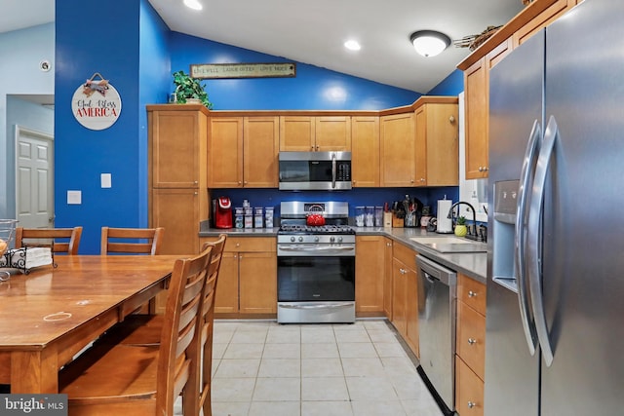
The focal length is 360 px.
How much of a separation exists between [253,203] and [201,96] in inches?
52.0

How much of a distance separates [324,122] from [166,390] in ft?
10.8

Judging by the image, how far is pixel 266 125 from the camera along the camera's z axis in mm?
3963

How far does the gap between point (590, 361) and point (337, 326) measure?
281 cm

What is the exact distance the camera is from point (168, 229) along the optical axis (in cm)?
360

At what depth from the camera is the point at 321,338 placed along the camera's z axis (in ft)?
10.6

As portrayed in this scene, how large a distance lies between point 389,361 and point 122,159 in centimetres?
295

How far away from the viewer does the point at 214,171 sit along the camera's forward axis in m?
3.97

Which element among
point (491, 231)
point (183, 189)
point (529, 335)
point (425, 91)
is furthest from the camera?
point (425, 91)

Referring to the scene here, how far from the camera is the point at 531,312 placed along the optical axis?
1101mm

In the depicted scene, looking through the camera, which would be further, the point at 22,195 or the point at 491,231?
the point at 22,195

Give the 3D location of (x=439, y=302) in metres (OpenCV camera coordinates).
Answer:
(0.76, 0.56, 2.14)

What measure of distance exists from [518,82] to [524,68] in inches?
1.9

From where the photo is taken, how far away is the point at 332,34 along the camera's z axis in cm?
340

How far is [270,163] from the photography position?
3.98 m

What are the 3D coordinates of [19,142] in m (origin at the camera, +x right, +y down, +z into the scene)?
(-3.47, -0.78, 4.27)

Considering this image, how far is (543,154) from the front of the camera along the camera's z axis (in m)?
1.02

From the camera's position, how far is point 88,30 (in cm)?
332

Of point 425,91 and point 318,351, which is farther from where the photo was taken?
point 425,91

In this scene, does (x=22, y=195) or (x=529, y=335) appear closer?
(x=529, y=335)

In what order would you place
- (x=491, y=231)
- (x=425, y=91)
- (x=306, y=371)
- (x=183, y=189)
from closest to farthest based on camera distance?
(x=491, y=231) < (x=306, y=371) < (x=183, y=189) < (x=425, y=91)

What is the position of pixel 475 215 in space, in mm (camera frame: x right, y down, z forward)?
(1424, 68, 3133)

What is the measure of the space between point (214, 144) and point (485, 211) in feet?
9.17
